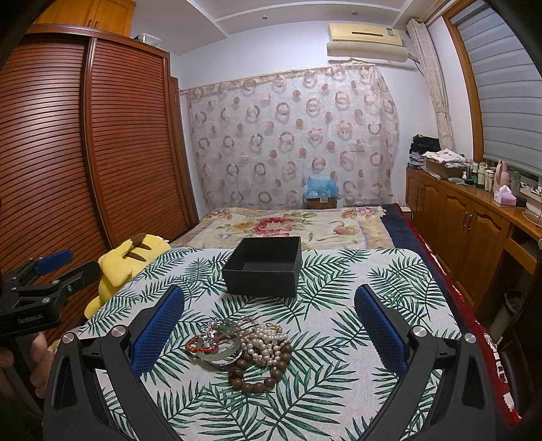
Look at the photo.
[INFO] point [423, 139]-point [324, 348] closer to camera: Point [324, 348].
[INFO] point [172, 274] camera distance: 45 cm.
[INFO] point [428, 235] compared to point [280, 244], nearer: Point [280, 244].
[INFO] point [273, 160] distance from lens: 216 cm.
[INFO] distance from camera to point [211, 251]: 54 cm.
